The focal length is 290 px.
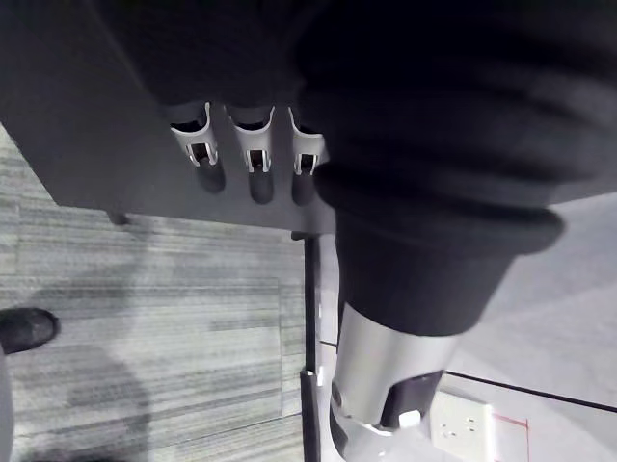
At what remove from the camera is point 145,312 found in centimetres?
55.9

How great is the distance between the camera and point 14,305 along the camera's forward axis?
470 mm

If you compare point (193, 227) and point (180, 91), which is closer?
point (180, 91)

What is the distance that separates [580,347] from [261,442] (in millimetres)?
613

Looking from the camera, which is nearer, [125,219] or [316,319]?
[125,219]

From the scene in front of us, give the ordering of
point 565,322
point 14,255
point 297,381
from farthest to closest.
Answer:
point 297,381 → point 14,255 → point 565,322

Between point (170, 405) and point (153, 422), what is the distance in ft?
0.115

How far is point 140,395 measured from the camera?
0.540 meters

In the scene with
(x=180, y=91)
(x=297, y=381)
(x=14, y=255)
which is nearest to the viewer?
(x=180, y=91)

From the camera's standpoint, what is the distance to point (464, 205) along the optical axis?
5.3 cm

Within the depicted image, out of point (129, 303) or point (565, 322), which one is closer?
point (565, 322)

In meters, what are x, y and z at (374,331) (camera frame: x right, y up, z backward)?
(0.015, -0.022, -0.070)

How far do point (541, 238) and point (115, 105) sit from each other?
0.701ft

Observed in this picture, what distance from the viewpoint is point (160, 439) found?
0.550 meters

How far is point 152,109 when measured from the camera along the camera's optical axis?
0.178m

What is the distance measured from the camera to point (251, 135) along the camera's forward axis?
0.136m

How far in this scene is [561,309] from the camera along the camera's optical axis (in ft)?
1.074

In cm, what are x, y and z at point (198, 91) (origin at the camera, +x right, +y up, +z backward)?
(-2.9, 3.8, -7.4)

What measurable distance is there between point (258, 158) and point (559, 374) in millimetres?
398

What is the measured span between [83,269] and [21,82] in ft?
1.532

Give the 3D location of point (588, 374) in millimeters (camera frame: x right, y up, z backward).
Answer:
(288, -140, -303)

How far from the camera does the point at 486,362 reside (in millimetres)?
392

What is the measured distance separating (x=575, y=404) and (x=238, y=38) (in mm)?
445
